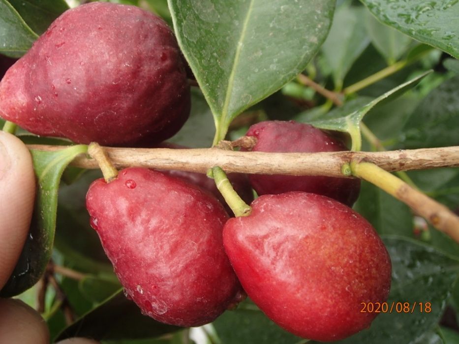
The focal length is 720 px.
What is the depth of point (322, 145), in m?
0.135
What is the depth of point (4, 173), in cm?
13.4
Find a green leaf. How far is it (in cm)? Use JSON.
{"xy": [359, 114], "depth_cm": 13.9}
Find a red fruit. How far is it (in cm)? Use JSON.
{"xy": [164, 244], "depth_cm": 12.3}
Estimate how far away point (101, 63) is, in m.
0.128
